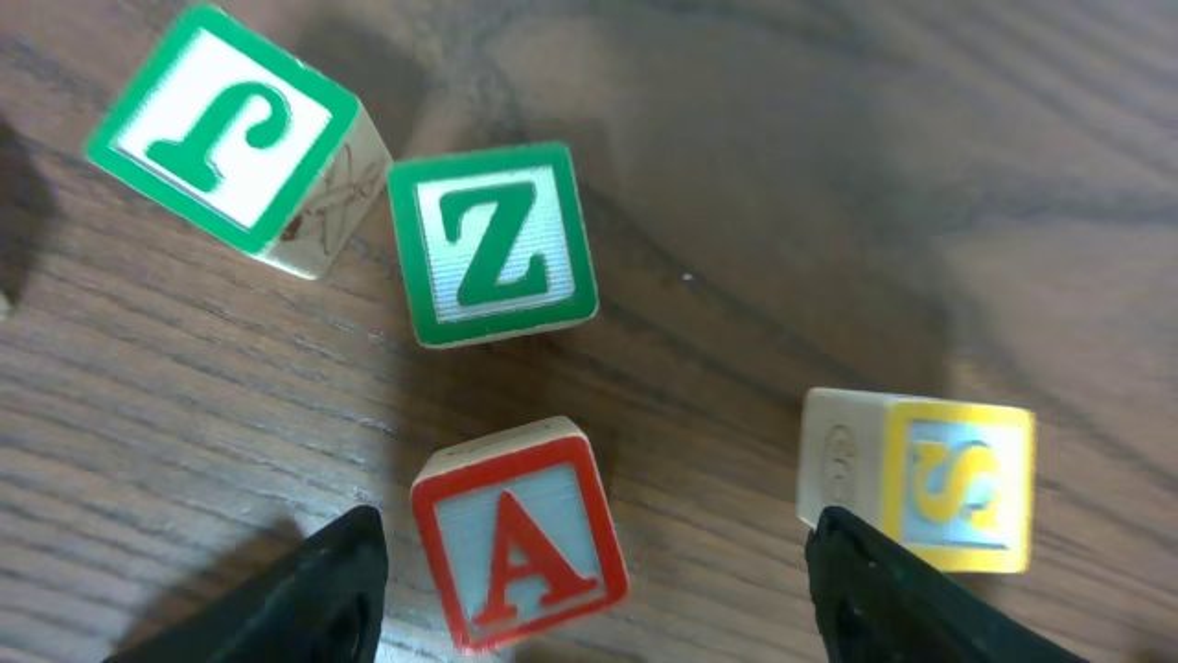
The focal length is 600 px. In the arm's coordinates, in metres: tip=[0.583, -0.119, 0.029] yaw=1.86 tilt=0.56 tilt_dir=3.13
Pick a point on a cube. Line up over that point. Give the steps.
Cube: at (923, 461)
Spot straight below the gripper: (587, 543)
Offset right in the picture ~ 0.060 m
Offset up in the picture ~ 0.012 m
Picture right, in the arm's axes = (cos(yaw), sin(yaw)) = (cos(1.86), sin(1.86)) = (-0.285, 0.958)
Picture up, in the arm's axes = (-sin(yaw), cos(yaw)) = (-0.958, -0.285)
Move = offset right * picture right + offset up * picture up = 0.060 * (-0.285, 0.958) + 0.012 * (-0.958, -0.285) = (-0.029, 0.054) m
Goal = tip + move = (0.583, -0.119) + (-0.029, 0.054) = (0.554, -0.065) m
Distance to move = sqrt((-0.029)**2 + 0.054**2) = 0.061 m
Lined up before the move (within 0.02 m)? 0.061 >= 0.02, so no
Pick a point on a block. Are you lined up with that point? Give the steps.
Block: at (234, 137)
Spot straight below the gripper: (587, 543)
Offset right in the picture ~ -0.055 m
Offset up in the picture ~ 0.062 m
Picture right, in the arm's axes = (cos(yaw), sin(yaw)) = (cos(1.86), sin(1.86)) = (-0.285, 0.958)
Picture up, in the arm's axes = (-sin(yaw), cos(yaw)) = (-0.958, -0.285)
Move = offset right * picture right + offset up * picture up = -0.055 * (-0.285, 0.958) + 0.062 * (-0.958, -0.285) = (-0.044, -0.070) m
Goal = tip + move = (0.583, -0.119) + (-0.044, -0.070) = (0.539, -0.189) m
Distance to move = sqrt((-0.044)**2 + (-0.070)**2) = 0.083 m
Lined up (within 0.02 m)? 0.083 >= 0.02, so no
